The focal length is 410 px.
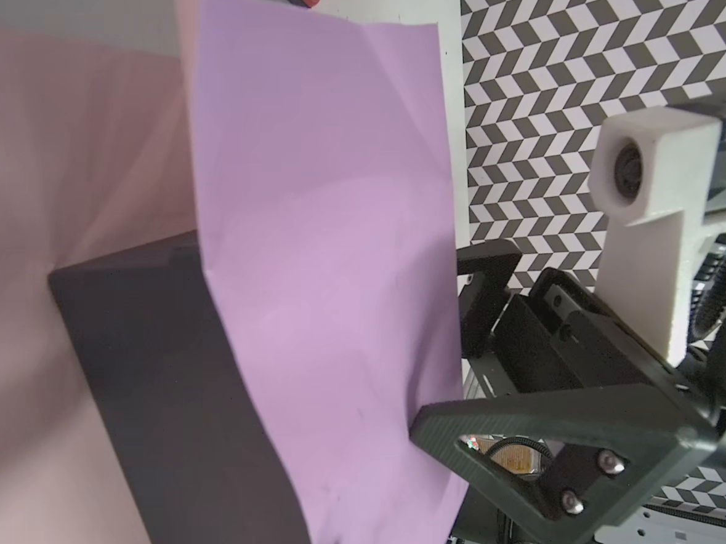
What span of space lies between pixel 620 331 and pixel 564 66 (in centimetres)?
52.5

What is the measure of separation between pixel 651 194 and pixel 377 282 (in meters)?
0.11

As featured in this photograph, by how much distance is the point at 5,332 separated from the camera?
0.09m

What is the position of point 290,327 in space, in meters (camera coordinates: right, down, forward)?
(-0.014, 0.010, 0.076)

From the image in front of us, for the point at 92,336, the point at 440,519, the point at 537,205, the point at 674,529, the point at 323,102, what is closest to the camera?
the point at 323,102

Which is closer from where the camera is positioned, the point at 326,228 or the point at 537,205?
the point at 326,228

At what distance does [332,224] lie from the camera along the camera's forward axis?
0.269 feet

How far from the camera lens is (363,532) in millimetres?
108

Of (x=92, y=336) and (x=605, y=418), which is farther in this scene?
(x=605, y=418)

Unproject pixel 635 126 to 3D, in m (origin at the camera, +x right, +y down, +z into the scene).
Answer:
(0.091, -0.045, 0.158)

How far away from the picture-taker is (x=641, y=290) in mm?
181

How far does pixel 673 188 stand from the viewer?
0.15m

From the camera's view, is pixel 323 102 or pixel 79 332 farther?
pixel 79 332

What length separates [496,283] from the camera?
22.5 centimetres

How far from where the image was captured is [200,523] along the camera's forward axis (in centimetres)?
11.2

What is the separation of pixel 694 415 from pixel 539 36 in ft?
1.91

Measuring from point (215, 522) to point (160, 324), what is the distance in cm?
6.2

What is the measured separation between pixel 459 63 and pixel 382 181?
1.706ft

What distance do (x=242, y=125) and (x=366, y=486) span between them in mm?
92

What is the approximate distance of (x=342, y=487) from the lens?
0.10m

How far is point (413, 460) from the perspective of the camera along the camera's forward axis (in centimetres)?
14.0

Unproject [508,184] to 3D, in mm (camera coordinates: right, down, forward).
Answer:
(213, -117, 667)

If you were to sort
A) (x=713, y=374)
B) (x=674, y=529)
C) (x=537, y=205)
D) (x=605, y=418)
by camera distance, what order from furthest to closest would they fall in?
(x=537, y=205) > (x=674, y=529) > (x=713, y=374) > (x=605, y=418)
